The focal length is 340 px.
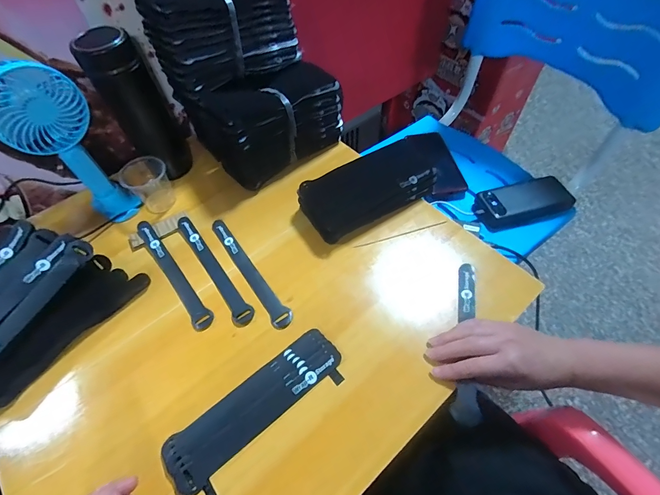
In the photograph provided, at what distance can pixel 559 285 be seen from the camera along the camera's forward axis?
3.408ft

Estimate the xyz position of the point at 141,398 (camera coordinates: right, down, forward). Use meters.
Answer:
(-0.214, 0.172, 0.385)

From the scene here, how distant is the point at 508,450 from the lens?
1.263 ft

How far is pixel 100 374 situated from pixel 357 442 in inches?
12.11

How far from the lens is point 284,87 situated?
0.602 m

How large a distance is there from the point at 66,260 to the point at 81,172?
14.9cm

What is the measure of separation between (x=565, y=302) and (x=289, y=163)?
93.4 cm

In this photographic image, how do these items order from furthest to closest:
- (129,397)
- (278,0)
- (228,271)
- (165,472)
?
(278,0) > (228,271) > (129,397) > (165,472)

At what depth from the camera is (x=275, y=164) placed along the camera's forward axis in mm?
552

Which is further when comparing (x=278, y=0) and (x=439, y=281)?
(x=278, y=0)

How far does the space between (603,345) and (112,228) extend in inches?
26.36

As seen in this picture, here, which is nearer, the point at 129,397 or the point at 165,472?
the point at 165,472

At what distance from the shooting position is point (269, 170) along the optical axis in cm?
54.5

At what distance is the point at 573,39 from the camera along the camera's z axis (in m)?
0.611

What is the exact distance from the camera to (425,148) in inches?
26.19

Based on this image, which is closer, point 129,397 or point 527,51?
point 129,397

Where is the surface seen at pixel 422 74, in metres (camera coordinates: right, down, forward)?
(0.307, -0.573, 1.125)

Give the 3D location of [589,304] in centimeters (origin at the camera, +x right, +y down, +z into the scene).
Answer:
(77.5, 17.0, 101.3)

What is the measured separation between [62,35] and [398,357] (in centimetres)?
63.2

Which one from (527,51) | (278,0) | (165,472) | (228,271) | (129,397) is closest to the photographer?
(165,472)

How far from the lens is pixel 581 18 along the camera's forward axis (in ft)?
1.940

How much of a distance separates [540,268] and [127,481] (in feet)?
3.734

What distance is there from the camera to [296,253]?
478 mm
